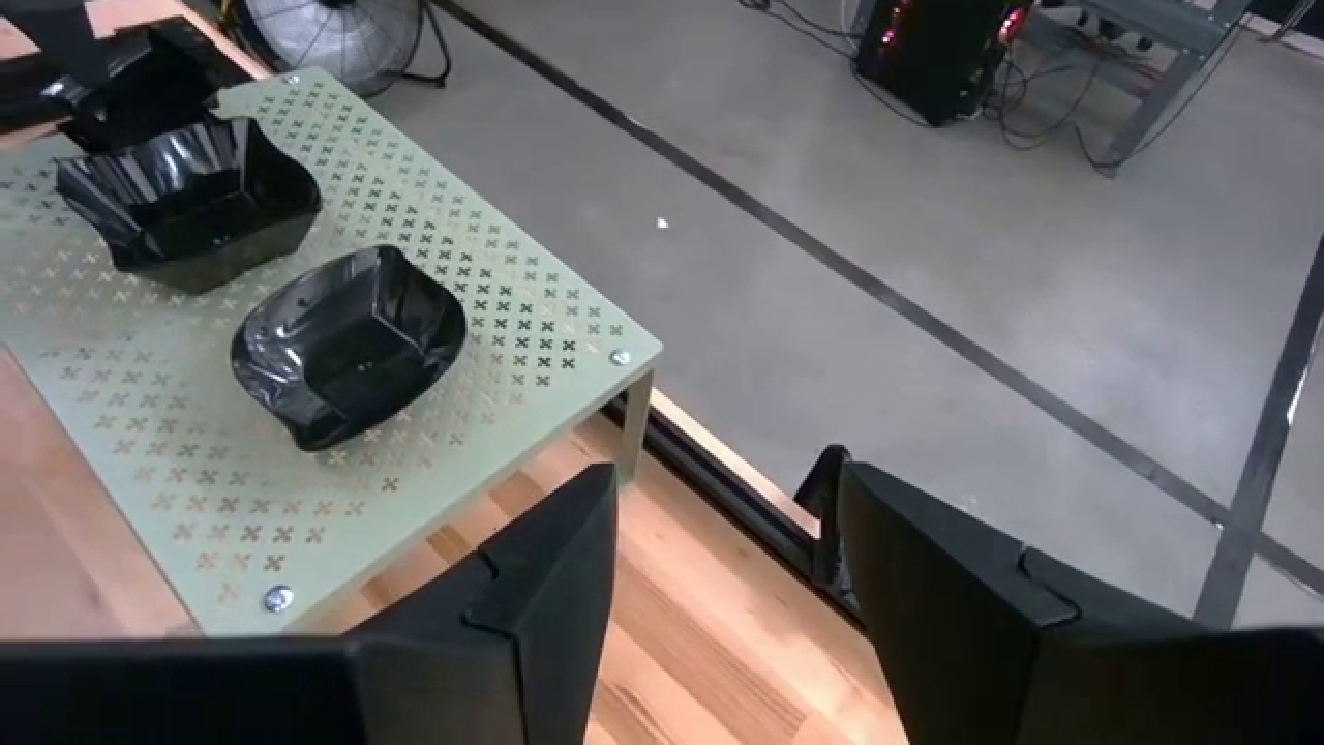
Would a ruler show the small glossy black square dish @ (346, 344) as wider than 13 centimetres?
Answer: nope
